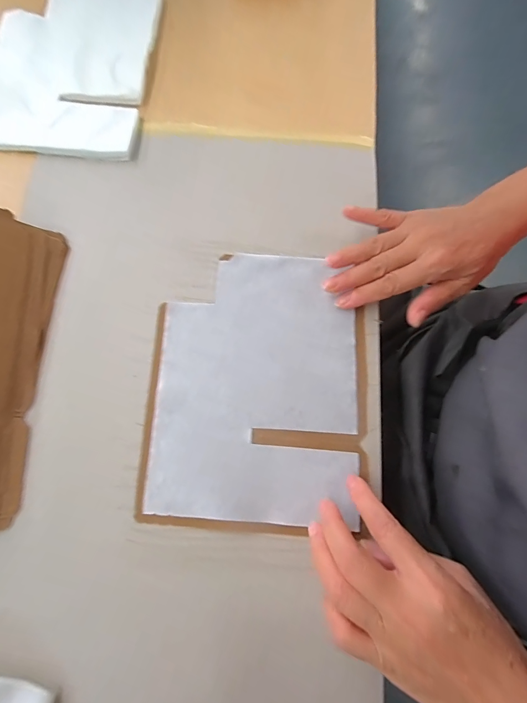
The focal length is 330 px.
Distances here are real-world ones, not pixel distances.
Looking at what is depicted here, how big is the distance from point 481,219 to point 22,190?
446mm

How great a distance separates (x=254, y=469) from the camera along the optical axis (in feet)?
0.950

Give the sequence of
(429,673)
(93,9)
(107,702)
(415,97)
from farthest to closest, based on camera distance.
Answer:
(415,97), (93,9), (107,702), (429,673)

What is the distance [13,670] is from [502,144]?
5.884ft

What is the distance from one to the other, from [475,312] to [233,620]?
0.357 m

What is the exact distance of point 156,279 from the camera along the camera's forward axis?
31.7 centimetres

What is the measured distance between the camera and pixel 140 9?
0.372 metres

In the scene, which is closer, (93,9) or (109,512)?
(109,512)

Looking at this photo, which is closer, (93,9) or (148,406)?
(148,406)

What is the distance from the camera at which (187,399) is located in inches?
11.66

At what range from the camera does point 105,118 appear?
33.7 centimetres

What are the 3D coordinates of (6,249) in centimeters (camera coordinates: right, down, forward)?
(-23.3, -9.2, 28.3)

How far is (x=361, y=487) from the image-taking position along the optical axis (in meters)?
0.265

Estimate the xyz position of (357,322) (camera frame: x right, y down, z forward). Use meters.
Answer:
(0.088, -0.028, 0.326)

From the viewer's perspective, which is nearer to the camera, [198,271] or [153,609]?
[153,609]

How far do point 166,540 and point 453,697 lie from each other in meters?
0.203

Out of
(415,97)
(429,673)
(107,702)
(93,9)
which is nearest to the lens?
(429,673)

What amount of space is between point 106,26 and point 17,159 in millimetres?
198

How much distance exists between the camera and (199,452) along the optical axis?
0.288m

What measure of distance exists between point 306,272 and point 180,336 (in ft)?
0.446

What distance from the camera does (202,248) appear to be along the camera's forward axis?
329 millimetres

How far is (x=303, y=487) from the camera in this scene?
28.9cm

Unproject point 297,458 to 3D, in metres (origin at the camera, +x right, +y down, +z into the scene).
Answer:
(0.027, 0.091, 0.294)
